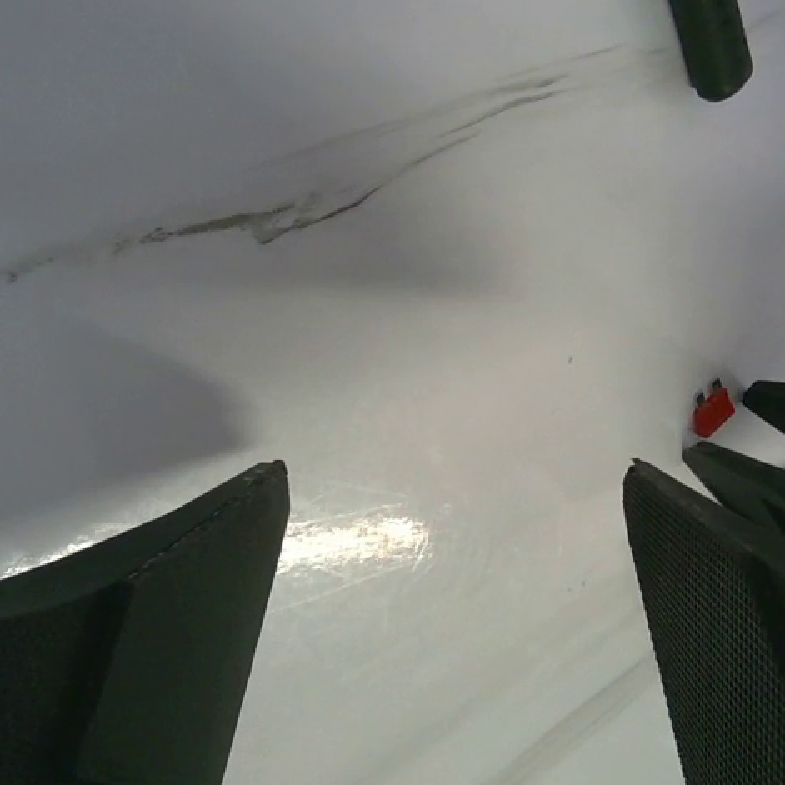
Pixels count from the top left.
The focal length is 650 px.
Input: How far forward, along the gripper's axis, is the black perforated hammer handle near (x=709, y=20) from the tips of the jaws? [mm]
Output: 120 mm
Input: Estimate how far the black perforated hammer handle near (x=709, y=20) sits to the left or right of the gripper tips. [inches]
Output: right 3.1 in
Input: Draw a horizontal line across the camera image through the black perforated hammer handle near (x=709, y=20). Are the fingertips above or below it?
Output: below
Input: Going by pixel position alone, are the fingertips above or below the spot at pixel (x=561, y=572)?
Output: above
